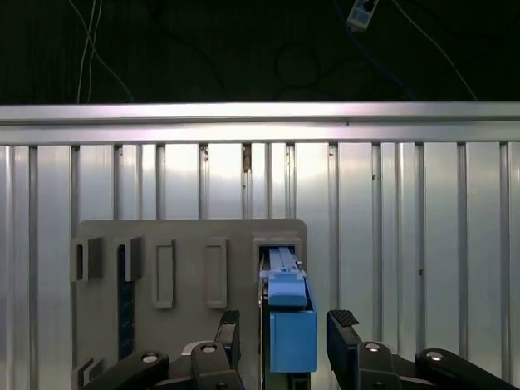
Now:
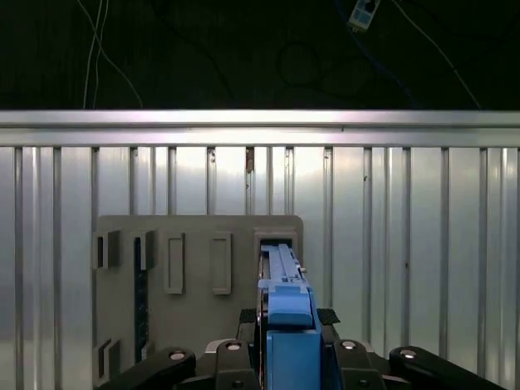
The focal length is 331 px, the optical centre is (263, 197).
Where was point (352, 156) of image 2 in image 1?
[359, 153]
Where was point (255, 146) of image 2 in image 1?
[252, 143]
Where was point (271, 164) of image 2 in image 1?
[270, 162]
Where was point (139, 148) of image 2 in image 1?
[125, 146]
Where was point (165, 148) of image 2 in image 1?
[153, 146]
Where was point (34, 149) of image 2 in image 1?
[7, 148]
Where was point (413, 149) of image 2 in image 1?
[426, 144]
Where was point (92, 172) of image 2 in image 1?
[72, 173]
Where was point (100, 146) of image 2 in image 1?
[81, 144]
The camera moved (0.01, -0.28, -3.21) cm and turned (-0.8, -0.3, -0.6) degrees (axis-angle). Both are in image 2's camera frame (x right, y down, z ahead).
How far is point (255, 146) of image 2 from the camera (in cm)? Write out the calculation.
In image 1: (252, 143)
Lens distortion: small
Without the rotation = (252, 143) rotated by (0.8, 0.3, 0.6) degrees = (254, 138)
Parallax in y = 138 - 146 = -8 px, too small to triangulate
Estimated depth ≈ 33.4 cm
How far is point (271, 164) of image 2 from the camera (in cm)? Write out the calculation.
In image 1: (270, 162)
Lens distortion: small
Without the rotation = (270, 162) rotated by (0.8, 0.3, 0.6) degrees = (272, 157)
Parallax in y = 157 - 164 = -7 px, too small to triangulate
Estimated depth ≈ 33.3 cm
